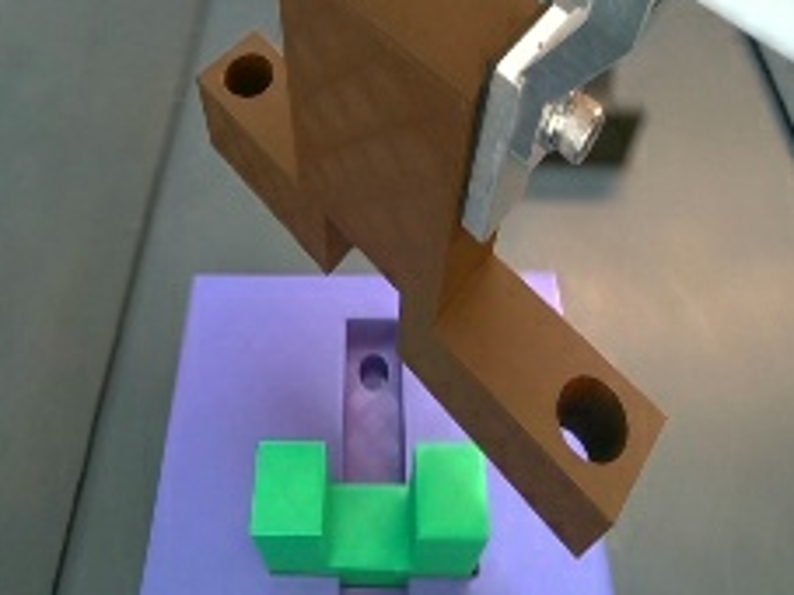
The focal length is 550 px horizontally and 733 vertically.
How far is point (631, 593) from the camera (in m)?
0.31
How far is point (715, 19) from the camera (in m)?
0.53
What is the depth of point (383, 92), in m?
0.14
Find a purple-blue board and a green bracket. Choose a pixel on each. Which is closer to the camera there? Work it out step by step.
Purple-blue board: at (264, 358), depth ≈ 32.3 cm
Green bracket: at (431, 526), depth ≈ 22.7 cm
Compare the depths: 22.7 < 32.3
Answer: green bracket
